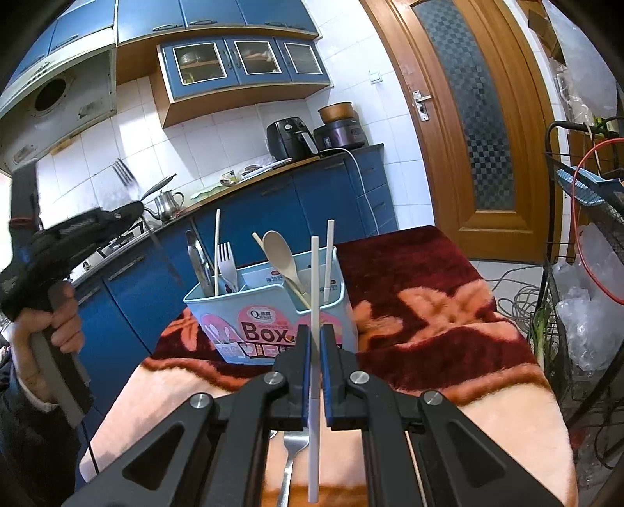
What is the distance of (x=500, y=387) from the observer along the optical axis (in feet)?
0.47

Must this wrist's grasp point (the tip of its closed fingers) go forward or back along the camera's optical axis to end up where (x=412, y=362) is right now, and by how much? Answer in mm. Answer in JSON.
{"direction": "forward", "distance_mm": 81}

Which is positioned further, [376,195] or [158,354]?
[376,195]

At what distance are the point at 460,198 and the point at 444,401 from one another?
4.596 feet

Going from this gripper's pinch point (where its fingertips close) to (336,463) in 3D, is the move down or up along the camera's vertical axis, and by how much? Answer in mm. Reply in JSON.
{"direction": "down", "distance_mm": 118}

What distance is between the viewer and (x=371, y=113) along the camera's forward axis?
1.27 meters

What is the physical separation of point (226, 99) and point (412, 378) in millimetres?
1434

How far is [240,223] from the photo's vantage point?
0.87m

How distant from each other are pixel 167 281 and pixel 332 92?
62.18 inches

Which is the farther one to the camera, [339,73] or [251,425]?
[339,73]

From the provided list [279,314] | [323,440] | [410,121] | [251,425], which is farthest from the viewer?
[410,121]

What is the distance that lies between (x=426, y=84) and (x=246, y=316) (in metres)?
1.38

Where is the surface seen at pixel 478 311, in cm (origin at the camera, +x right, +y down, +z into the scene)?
(20.2, 5.0, 23.8)

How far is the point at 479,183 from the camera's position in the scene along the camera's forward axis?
1.01 meters

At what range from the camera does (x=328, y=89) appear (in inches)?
53.04

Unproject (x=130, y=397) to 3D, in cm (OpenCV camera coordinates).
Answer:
(-30.1, 20.9, 26.8)

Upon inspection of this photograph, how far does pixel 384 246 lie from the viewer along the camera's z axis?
46.1 cm

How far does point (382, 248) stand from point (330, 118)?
120.9 cm

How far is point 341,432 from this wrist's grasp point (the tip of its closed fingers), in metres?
0.11

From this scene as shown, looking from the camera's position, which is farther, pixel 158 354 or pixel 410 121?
pixel 410 121

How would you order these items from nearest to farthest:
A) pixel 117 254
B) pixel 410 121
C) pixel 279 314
pixel 279 314, pixel 117 254, pixel 410 121

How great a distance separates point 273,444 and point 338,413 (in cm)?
16.4

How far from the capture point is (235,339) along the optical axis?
26.7 centimetres

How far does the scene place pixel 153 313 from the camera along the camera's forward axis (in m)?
0.69

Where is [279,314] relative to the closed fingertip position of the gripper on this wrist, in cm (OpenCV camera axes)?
(-3.4, 0.7, 10.6)

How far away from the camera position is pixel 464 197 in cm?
110.4

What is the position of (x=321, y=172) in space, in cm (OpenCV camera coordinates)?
(4.1, -47.6, 109.1)
